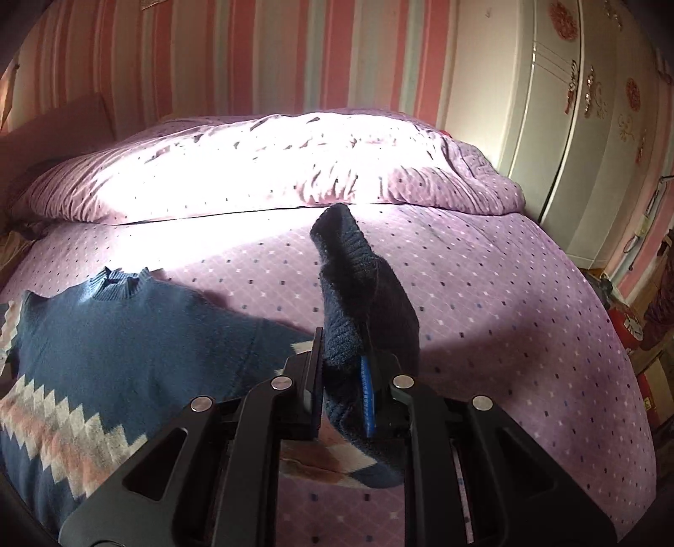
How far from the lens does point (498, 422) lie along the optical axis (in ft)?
0.175

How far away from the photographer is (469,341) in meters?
0.329

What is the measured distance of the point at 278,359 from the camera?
29.5 cm

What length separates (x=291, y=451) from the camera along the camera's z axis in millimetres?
209

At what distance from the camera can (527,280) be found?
1.407 ft

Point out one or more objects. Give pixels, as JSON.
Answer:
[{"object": "white wardrobe", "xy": [589, 126]}, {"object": "floor", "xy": [649, 366]}]

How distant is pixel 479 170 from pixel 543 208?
0.599 metres

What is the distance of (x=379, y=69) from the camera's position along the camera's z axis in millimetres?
1081

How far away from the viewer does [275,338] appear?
0.318 m

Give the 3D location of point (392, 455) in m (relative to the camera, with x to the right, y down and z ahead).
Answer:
(0.029, 0.099, 0.109)

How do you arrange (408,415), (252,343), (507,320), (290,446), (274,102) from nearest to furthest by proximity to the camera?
(408,415), (290,446), (252,343), (507,320), (274,102)

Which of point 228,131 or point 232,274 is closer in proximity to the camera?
point 232,274

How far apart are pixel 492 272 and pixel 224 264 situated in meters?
0.498

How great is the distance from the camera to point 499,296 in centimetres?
39.0

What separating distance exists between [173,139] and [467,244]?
843 mm

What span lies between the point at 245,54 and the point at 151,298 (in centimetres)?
138.3

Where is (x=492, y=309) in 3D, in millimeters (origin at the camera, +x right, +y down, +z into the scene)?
(255, 65, 371)

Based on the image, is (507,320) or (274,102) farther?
(274,102)
